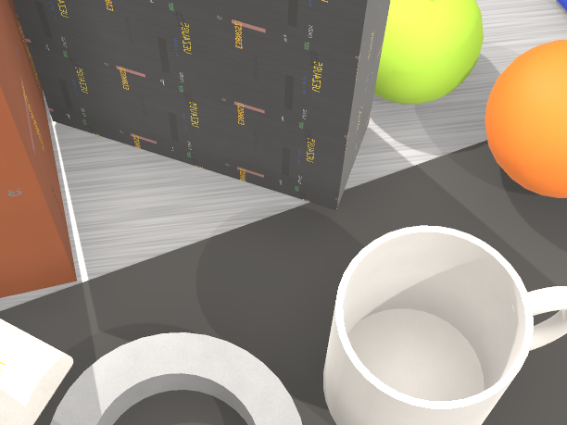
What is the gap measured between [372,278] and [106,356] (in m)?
0.127

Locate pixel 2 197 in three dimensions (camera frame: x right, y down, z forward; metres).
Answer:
(-0.117, -0.006, 0.419)

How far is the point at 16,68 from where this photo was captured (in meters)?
0.430

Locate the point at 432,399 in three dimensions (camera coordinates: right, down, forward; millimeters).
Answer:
(70, 88, 475)

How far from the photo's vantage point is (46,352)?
0.485m

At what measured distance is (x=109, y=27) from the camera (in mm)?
450

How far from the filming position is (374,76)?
19.66 inches

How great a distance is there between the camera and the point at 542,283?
509 mm

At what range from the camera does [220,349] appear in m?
0.463

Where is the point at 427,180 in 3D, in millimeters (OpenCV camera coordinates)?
(76, -17, 535)

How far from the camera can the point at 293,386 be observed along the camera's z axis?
1.577 feet

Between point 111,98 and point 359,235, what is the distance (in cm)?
14.3

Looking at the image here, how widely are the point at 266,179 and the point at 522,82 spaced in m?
0.135

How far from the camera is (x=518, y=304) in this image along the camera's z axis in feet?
1.361

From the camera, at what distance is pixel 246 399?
0.452 metres

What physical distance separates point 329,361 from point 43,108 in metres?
0.210

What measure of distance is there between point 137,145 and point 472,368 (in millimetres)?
208
